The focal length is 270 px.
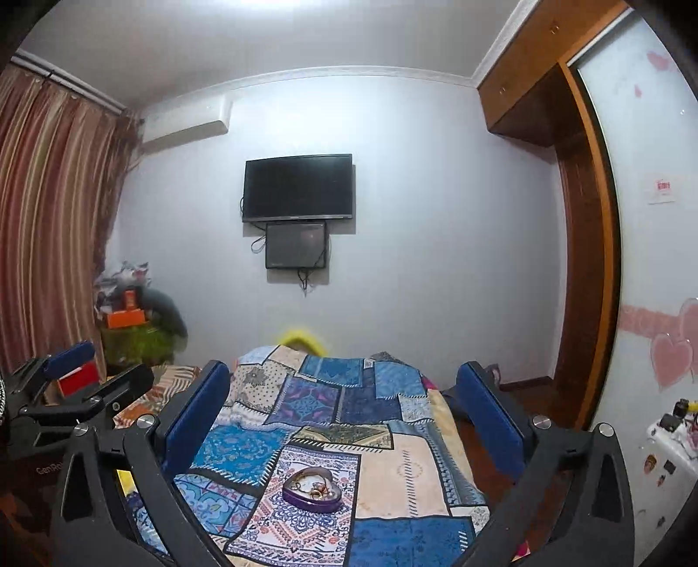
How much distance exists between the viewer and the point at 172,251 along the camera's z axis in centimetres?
180.0

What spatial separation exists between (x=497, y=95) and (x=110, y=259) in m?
3.384

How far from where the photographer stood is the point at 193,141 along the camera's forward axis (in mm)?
1723

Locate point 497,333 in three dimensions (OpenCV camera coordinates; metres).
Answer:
(1.162, 0.330, 1.732)

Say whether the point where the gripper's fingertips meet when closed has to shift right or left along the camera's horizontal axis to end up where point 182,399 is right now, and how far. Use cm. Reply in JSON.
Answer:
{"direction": "left", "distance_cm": 5.9}

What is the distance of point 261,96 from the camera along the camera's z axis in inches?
65.47

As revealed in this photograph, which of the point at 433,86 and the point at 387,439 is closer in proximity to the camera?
the point at 387,439

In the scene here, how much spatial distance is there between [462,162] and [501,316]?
115.8 centimetres

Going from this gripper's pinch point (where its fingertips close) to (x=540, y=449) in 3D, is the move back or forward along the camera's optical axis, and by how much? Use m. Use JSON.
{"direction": "back", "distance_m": 0.079}

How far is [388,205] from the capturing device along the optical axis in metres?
1.694

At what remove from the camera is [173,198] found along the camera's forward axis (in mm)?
1770

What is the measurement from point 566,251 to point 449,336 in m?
1.270

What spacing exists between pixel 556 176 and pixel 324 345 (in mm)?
2353

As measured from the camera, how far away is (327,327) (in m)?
1.782

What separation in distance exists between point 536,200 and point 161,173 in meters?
3.063

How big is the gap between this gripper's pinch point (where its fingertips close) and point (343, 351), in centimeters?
171.0

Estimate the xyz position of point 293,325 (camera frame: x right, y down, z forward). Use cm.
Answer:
(-31.6, 25.1, 179.1)

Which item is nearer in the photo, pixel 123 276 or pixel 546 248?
pixel 123 276

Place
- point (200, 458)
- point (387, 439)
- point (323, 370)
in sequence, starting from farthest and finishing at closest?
point (323, 370)
point (387, 439)
point (200, 458)

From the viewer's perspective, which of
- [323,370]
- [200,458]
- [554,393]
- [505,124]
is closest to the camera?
[200,458]

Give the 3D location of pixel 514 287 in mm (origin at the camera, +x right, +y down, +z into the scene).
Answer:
(1282, -5, 1693)

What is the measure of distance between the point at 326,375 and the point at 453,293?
3.648ft

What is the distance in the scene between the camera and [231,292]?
5.886 feet

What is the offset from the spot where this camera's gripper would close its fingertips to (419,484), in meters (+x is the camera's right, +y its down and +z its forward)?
(0.152, 0.346, 0.278)

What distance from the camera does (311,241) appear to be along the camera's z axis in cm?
166.5

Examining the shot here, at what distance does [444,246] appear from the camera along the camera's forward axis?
1.698m

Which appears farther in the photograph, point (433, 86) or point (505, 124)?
point (433, 86)
